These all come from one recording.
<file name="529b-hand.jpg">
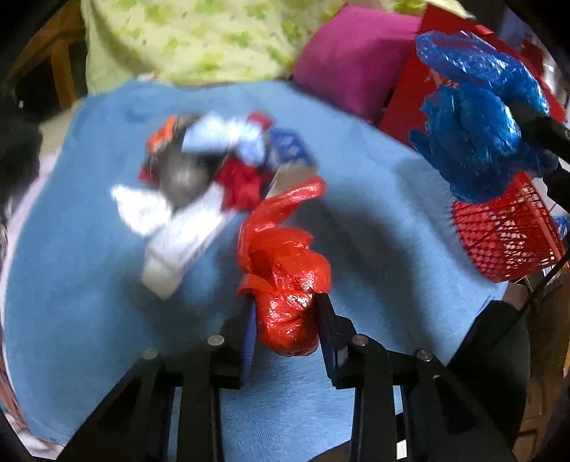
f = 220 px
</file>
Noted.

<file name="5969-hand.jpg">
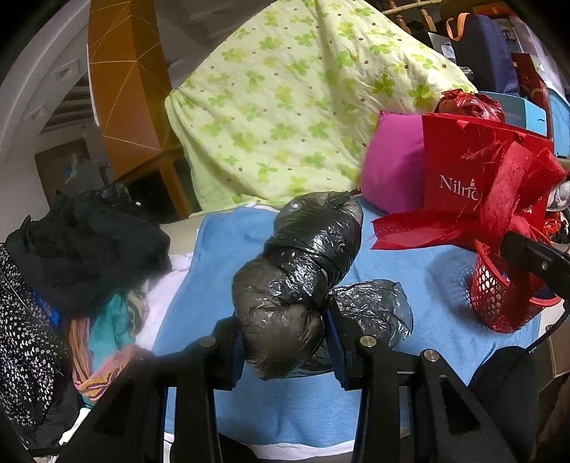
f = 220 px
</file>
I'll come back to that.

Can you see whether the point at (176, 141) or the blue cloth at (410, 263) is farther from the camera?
The point at (176, 141).

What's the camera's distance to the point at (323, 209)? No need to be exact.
119 millimeters.

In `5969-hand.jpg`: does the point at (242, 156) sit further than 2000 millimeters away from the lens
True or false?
False.

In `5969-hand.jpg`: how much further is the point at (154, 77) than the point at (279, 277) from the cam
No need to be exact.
688 millimeters.

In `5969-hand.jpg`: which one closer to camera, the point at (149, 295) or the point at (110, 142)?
The point at (149, 295).

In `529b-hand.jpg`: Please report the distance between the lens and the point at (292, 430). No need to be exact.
114 millimeters.

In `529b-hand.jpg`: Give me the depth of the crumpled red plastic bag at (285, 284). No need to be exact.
113 millimeters.

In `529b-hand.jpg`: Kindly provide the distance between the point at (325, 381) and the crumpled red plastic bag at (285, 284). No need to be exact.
89 millimeters.

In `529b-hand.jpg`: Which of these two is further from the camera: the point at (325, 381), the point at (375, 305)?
The point at (375, 305).

